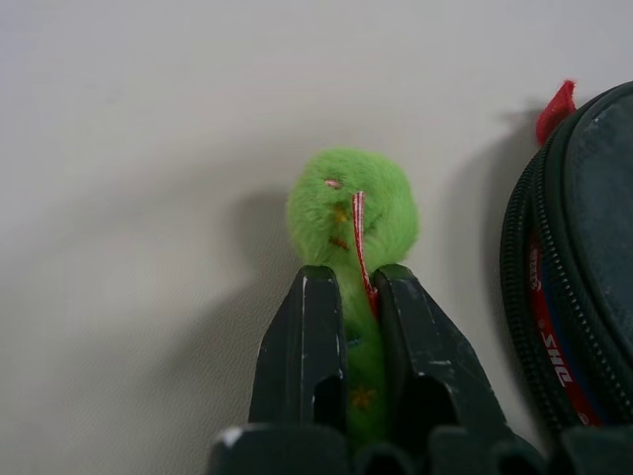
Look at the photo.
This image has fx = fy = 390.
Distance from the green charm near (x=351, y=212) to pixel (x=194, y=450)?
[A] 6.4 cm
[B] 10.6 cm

[A] 6.4 cm

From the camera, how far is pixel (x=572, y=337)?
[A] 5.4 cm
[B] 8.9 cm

[B] 8.9 cm

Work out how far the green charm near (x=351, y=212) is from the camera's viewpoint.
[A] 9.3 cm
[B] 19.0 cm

[A] 9.3 cm

